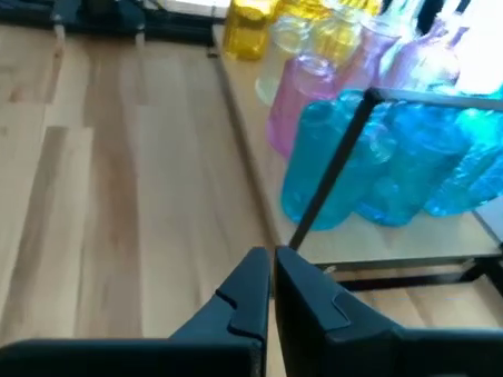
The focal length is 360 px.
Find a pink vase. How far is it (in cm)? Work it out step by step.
Position in the image: (307, 85)
Endpoints: (267, 137), (326, 59)
Apparent size = √((326 - 267)² + (137 - 59)²) = 98 px
Real size ≈ 8.6 cm
Distance from the camera = focal length · real size / apparent size = 360 · 8.6 / 98 = 31.6 cm
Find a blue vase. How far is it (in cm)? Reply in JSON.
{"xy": [326, 116], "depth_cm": 23.7}
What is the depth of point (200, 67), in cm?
52.0
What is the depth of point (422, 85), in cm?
32.2
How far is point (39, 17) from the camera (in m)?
0.493
